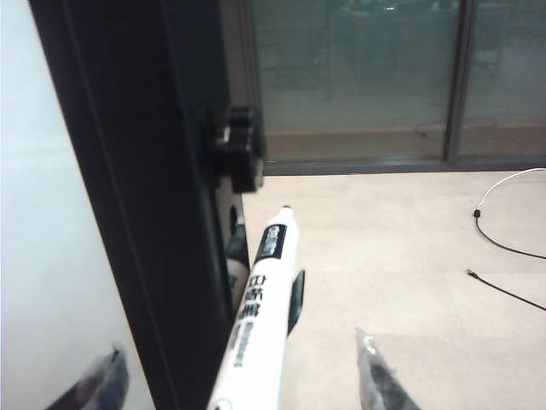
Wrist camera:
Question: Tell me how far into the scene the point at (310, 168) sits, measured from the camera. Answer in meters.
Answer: Approx. 2.233 meters.

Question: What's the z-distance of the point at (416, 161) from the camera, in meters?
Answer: Approx. 2.190 meters.

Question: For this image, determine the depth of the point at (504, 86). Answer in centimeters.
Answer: Approx. 197.6 centimeters.

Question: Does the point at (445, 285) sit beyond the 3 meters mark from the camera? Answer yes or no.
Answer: No.

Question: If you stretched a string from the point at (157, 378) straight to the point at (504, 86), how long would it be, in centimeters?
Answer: Approx. 229.0 centimeters.

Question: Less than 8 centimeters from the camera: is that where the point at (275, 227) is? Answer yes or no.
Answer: No.

